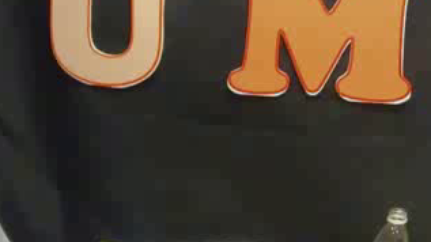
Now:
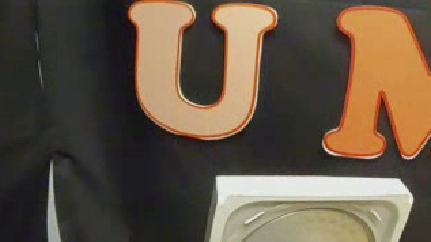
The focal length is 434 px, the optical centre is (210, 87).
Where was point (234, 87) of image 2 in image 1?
[141, 35]
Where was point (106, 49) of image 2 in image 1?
[23, 8]
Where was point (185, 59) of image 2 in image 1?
[95, 11]
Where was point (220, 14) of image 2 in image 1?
out of view
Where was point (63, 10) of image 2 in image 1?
out of view
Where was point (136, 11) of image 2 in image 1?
out of view
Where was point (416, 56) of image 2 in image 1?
out of view
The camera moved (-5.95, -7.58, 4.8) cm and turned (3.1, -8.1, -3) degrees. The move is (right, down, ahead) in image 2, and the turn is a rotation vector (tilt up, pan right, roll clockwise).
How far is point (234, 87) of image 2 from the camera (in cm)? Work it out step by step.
Match in image 1: (141, 35)
Lens distortion: too large to triangulate
Depth ≈ 83.9 cm
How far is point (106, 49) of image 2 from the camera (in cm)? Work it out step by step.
Match in image 1: (23, 8)
Lens distortion: too large to triangulate
Depth ≈ 96.8 cm
